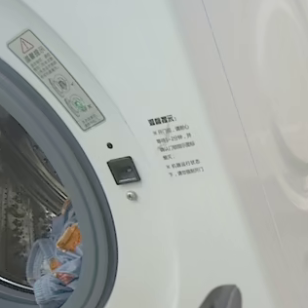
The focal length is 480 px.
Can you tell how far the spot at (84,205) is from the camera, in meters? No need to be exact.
0.46

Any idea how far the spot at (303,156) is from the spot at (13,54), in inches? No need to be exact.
12

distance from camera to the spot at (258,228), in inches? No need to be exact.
16

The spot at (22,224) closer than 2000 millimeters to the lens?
Yes

